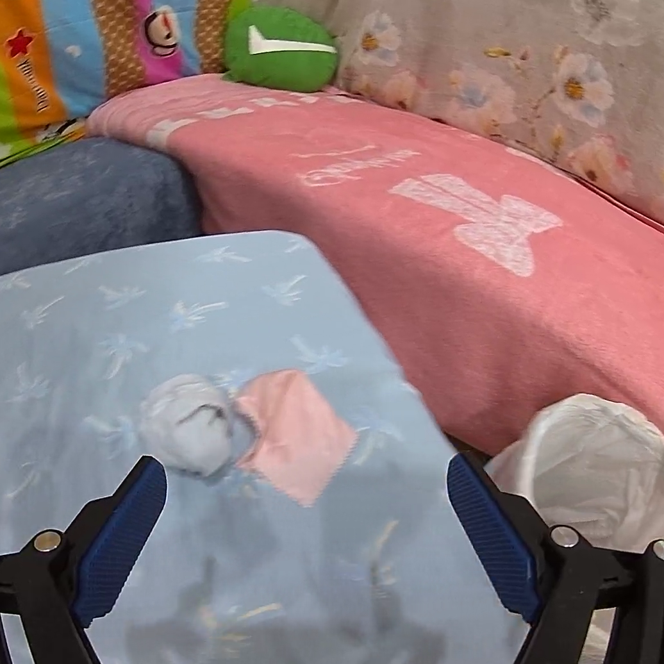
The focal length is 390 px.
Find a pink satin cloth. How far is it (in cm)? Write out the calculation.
Location: (304, 440)
Opposite edges: (237, 397), (340, 466)
Span in pixels = √((340 − 237)² + (466 − 397)²) = 124 px
True span ≈ 8.6 cm
Depth = focal length × true span / span in pixels = 390 × 8.6 / 124 = 27.0 cm
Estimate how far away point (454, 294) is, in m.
0.41
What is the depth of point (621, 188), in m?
0.66
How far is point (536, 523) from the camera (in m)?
0.07
